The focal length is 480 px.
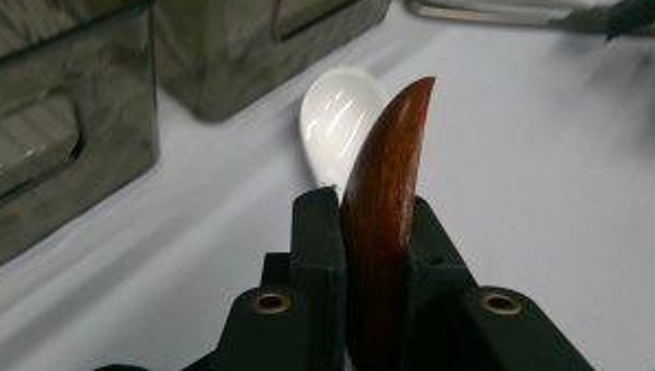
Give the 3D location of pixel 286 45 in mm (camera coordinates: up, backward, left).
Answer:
(65, -220, 19)

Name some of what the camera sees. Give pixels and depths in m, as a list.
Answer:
- brown wooden utensil [383,187]: 0.084 m

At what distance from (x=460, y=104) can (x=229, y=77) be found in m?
0.135

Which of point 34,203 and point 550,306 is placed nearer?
point 34,203

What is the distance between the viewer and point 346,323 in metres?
0.083

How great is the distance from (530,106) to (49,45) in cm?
25.3

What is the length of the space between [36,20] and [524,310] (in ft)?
0.733

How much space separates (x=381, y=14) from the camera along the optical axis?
29.0 cm

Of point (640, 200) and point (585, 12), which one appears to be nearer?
point (640, 200)

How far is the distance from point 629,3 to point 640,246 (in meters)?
0.157

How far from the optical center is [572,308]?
0.205m

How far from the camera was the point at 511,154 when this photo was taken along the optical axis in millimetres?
254

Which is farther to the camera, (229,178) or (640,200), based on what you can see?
(640,200)

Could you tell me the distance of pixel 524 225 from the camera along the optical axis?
0.227m

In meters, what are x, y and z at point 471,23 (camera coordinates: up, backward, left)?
(0.110, -0.326, -0.097)

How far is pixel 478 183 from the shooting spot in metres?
0.236

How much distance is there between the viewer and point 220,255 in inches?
7.08

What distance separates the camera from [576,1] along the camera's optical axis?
378mm
